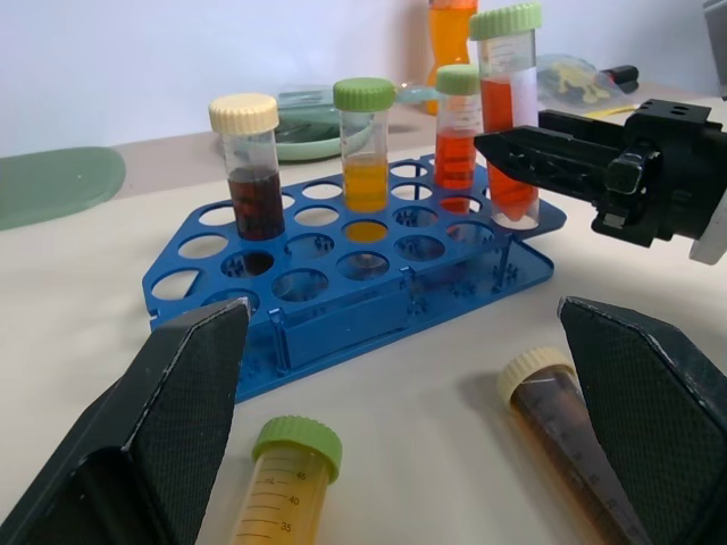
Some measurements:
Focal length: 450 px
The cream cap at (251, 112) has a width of 3.2 centimetres.
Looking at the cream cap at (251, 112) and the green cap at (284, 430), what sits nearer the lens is the green cap.
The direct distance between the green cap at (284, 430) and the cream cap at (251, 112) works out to 14.6 centimetres.
